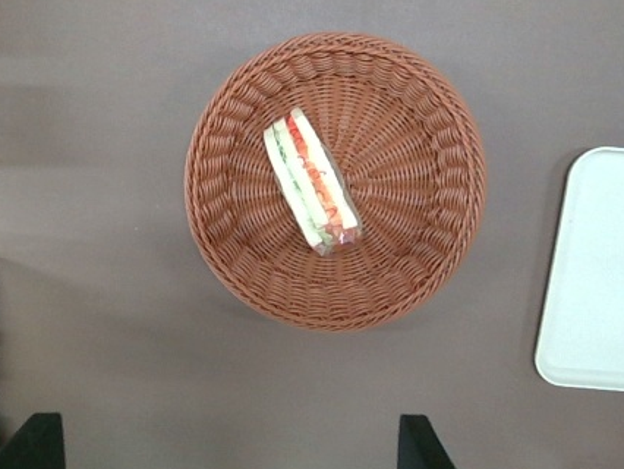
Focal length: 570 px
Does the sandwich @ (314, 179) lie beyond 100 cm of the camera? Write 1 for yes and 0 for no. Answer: 0
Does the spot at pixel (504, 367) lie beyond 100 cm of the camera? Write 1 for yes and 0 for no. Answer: 0
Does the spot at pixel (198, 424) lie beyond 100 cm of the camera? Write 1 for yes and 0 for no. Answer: 0
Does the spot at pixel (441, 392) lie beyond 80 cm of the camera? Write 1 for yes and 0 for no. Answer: 0
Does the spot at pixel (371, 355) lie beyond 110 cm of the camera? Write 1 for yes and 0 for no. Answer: 0
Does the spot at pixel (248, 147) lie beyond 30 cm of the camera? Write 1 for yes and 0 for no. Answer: 1
